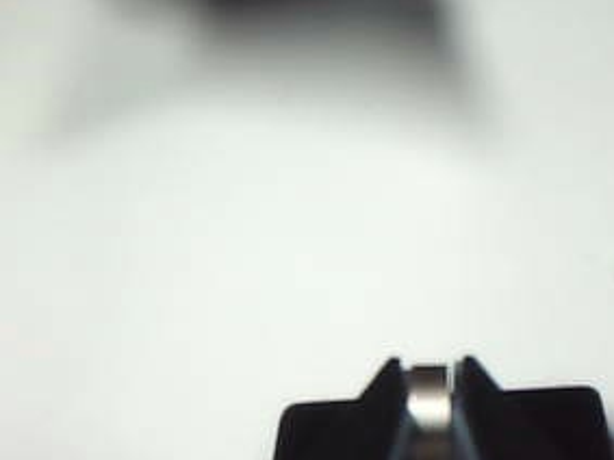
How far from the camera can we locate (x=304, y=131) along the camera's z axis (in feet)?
0.857

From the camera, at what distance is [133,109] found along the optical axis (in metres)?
0.282

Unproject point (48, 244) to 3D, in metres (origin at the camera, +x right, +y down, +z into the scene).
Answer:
(-0.060, 0.003, 0.240)

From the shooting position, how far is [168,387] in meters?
0.200

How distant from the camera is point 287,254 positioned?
22.5cm

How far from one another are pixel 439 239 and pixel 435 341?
0.031 metres

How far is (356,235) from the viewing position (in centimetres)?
22.6

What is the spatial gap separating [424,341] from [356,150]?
69mm

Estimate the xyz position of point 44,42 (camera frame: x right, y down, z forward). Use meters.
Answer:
(-0.084, -0.061, 0.324)

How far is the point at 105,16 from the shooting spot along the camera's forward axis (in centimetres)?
33.5

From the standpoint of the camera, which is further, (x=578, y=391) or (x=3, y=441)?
(x=3, y=441)

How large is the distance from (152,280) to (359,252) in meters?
0.046

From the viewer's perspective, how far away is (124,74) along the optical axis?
29.9 centimetres

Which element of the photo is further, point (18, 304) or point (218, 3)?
point (218, 3)

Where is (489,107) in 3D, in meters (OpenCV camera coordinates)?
(0.049, -0.033, 0.259)

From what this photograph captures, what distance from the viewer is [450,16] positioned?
30.2 cm

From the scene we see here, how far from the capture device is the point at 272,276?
220 mm

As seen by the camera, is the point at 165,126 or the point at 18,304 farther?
the point at 165,126

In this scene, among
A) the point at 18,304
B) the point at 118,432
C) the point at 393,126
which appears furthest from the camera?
the point at 393,126

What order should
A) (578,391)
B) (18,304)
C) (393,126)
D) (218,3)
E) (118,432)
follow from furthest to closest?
(218,3)
(393,126)
(18,304)
(118,432)
(578,391)

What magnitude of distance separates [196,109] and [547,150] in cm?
9.9

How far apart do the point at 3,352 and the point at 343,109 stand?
106mm

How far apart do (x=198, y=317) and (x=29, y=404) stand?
36 millimetres
